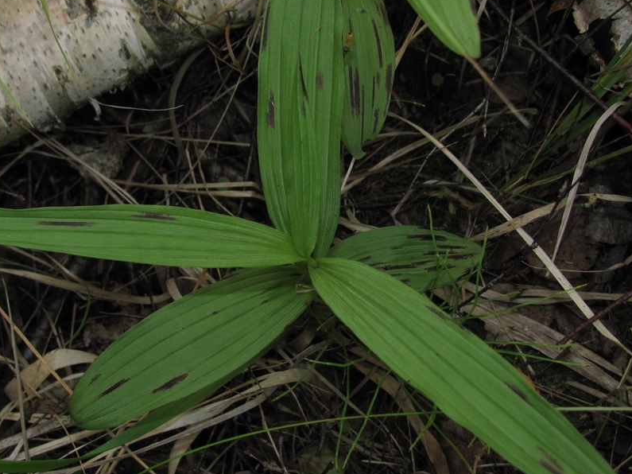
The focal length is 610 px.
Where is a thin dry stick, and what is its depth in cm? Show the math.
Position in the image: (519, 231)
Endpoints: (392, 114), (619, 343)
Apparent size = √((619 - 392)² + (343 - 114)²) = 322 px
True size ≈ 14.8 cm
Distance from the camera = focal length × true size / apparent size = 610 × 14.8 / 322 = 28.0 cm
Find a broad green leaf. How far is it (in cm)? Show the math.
Position in the image: (188, 347)
Endpoints: (71, 414), (300, 273)
Apparent size = √((300 - 71)² + (414 - 273)²) = 269 px
True size ≈ 10.7 cm
Distance from the camera = focal length × true size / apparent size = 610 × 10.7 / 269 = 24.3 cm
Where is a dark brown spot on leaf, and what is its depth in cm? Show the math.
Position in the image: (63, 223)
Endpoints: (37, 223), (92, 223)
Apparent size = 92 - 37 = 55 px
True size ≈ 2.0 cm
Distance from the camera = focal length × true size / apparent size = 610 × 2.0 / 55 = 22.2 cm
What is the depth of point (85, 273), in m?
0.345
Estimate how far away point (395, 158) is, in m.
0.324
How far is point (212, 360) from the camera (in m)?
0.237
